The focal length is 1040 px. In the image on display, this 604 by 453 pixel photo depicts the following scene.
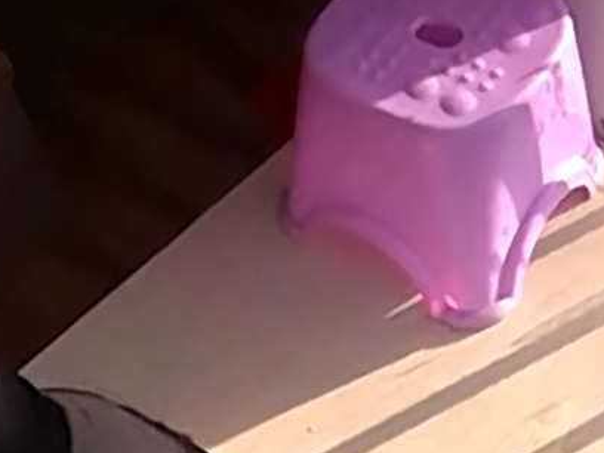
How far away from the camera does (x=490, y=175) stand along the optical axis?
93.3cm

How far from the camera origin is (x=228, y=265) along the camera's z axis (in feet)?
3.737

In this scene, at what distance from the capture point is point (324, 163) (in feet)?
3.310

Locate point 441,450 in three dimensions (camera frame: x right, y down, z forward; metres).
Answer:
(0.138, 0.221, 1.010)

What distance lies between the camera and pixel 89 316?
114.4 cm

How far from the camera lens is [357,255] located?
1.093m

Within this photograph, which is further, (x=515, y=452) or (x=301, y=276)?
(x=301, y=276)

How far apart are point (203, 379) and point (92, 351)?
12.3 cm

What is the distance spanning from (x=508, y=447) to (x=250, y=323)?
31.0 centimetres

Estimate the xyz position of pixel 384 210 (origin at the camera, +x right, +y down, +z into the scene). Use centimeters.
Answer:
(7.9, -1.5, 99.5)

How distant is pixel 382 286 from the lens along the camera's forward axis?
1085mm

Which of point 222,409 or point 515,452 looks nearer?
point 515,452

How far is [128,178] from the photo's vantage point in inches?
88.92

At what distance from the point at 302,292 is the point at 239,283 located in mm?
72

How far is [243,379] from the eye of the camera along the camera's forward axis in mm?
1132

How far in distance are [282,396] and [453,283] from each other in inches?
9.17

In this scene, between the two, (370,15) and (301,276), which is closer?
(370,15)

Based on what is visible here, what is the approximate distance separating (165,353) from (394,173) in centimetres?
36.1

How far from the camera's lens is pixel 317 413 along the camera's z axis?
3.364 ft

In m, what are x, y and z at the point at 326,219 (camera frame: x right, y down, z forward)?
(0.026, -0.007, 1.083)

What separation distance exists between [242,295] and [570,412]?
0.372 m
